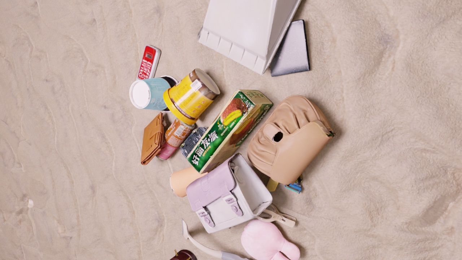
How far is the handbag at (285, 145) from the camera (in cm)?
77.1
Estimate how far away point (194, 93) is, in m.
0.835
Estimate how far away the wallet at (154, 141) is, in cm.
97.7
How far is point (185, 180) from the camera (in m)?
0.904
